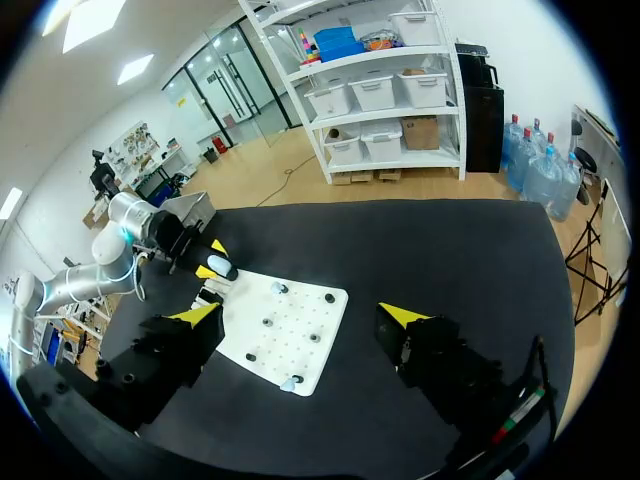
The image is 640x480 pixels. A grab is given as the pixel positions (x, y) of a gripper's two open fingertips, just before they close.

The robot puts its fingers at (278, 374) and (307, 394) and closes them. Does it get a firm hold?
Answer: Yes

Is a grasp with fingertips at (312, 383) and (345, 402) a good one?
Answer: No

